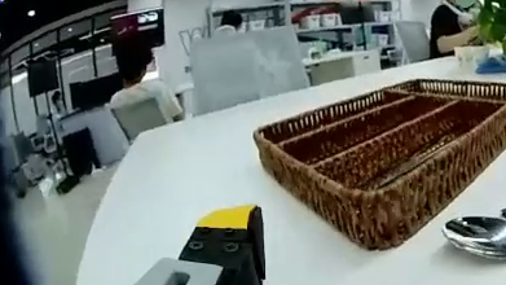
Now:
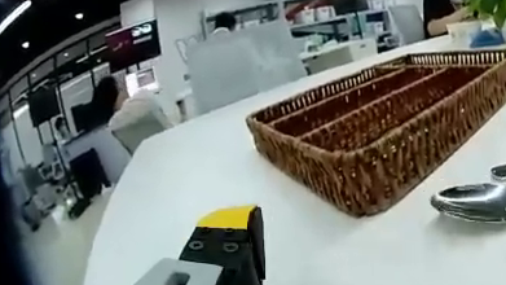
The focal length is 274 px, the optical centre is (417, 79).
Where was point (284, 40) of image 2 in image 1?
[289, 45]
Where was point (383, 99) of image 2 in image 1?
[396, 130]
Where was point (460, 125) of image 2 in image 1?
[471, 162]
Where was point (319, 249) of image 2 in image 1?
[332, 279]
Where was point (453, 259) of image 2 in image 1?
out of view
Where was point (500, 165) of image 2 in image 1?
out of view
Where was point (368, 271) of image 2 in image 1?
out of view
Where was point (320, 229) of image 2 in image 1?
[332, 259]
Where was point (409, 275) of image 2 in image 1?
out of view
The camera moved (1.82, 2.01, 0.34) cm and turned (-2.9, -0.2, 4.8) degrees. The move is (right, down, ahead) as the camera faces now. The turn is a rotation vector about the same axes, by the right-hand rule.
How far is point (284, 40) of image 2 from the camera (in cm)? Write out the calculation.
Match in image 1: (289, 45)
Lens distortion: too large to triangulate
Estimated depth: about 97.6 cm
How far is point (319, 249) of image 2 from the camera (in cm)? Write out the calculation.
Match in image 1: (332, 279)
Lens distortion: too large to triangulate
Estimated depth: about 14.3 cm
